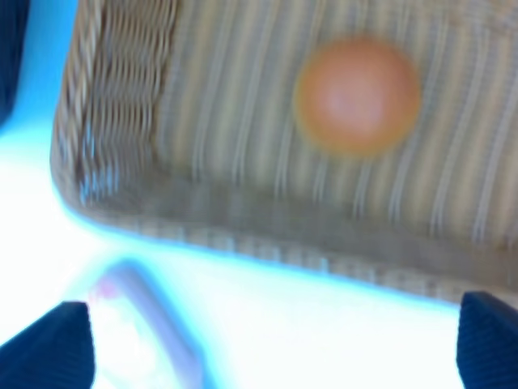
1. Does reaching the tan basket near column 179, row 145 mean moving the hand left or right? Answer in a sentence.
To bring the tool in line with the tan basket near column 179, row 145, nudge it left.
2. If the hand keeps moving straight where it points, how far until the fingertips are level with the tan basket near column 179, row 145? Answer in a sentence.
The axial distance from the jaws to the tan basket near column 179, row 145 is 17.7 centimetres.
